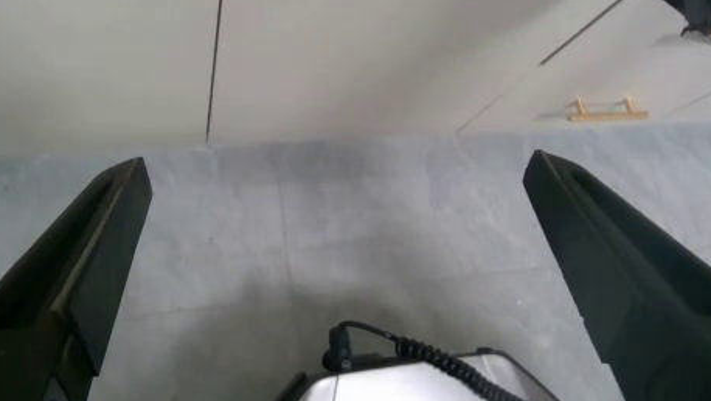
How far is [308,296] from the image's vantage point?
782 mm

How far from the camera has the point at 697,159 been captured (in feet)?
3.832

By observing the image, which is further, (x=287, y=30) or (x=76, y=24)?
(x=287, y=30)

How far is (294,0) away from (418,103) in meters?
0.308

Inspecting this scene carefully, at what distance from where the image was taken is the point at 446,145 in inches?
37.39

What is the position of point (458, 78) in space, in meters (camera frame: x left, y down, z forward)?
(-0.130, -0.156, 0.663)

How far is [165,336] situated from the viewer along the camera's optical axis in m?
0.702

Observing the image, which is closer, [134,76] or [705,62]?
[134,76]

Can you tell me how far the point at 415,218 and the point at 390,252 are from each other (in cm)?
7.8

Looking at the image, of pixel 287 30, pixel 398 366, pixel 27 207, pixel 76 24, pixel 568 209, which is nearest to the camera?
pixel 568 209

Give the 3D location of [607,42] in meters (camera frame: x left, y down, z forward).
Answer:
(-0.311, -0.196, 0.658)

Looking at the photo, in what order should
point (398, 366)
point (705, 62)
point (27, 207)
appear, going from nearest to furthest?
point (398, 366)
point (27, 207)
point (705, 62)

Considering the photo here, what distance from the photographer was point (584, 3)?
21.90 inches

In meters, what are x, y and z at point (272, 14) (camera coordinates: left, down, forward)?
(0.076, -0.168, 0.451)

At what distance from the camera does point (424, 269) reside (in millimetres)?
858

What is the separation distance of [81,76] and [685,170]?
3.864ft

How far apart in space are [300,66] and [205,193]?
31.3cm

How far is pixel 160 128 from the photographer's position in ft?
2.014

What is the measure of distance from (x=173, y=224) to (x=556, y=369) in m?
0.680

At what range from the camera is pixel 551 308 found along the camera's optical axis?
93.1 cm

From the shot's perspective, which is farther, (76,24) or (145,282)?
(145,282)

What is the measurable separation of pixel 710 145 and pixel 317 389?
1103 mm

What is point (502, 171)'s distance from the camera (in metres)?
0.973
